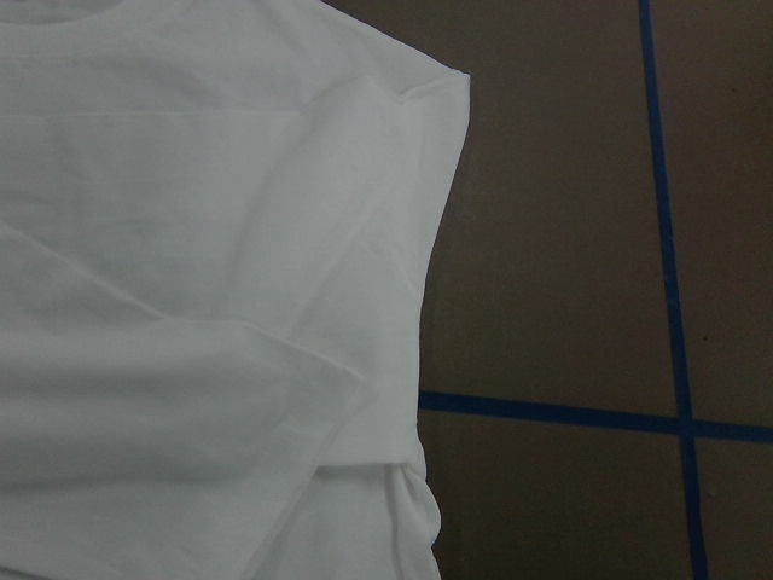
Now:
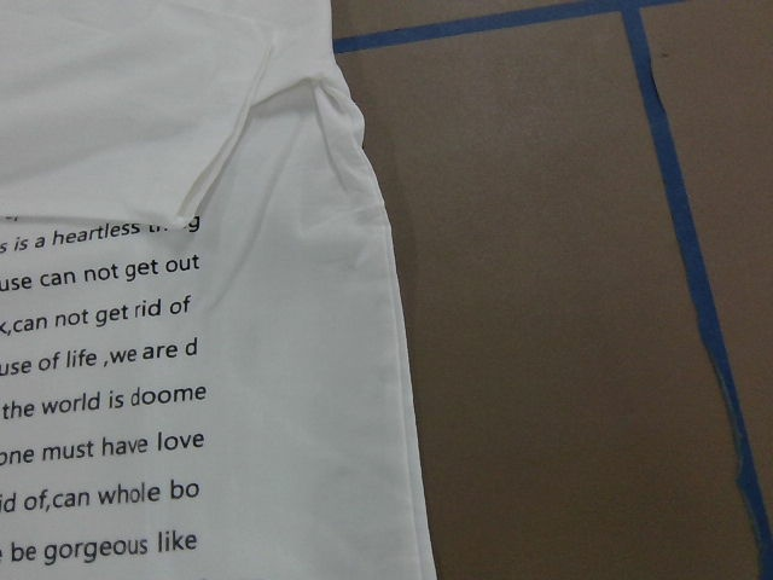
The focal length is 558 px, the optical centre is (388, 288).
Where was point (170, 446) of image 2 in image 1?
out of view
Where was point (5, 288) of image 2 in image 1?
out of view
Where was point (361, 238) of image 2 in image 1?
out of view
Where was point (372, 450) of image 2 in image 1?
out of view
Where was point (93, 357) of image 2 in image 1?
out of view
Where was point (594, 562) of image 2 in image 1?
out of view
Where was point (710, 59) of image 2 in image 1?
[745, 508]
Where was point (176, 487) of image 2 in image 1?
out of view
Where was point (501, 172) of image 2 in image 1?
out of view
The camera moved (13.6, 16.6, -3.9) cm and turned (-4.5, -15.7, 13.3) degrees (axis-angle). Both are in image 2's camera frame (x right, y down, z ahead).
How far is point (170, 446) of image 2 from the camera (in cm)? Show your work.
Same point in image 1: out of view, so can't triangulate
Depth by eye ≈ 26.8 cm
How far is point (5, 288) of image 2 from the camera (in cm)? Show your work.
Same point in image 1: out of view, so can't triangulate
Depth by eye ≈ 29.8 cm
